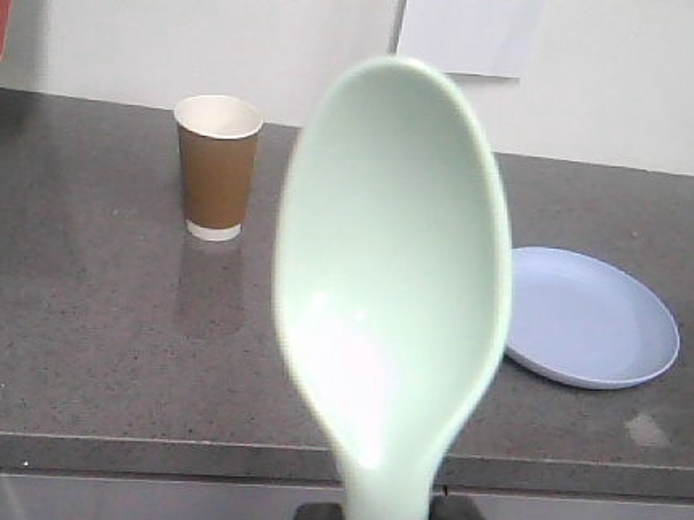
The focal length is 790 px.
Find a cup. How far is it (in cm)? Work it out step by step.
Pixel: (217, 125)
Edges: (218, 96), (218, 239)
Apparent size = 239 − 96 = 143 px
Physical size ≈ 14.8 cm
Depth = focal length × physical size / apparent size = 790 × 14.8 / 143 = 81.8 cm
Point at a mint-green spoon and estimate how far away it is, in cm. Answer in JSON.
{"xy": [392, 233], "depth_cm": 13.1}
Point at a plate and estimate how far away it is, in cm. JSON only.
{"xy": [589, 327], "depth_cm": 84.4}
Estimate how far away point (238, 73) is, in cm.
104.7
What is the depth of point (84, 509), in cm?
69.4
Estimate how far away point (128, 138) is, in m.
0.993
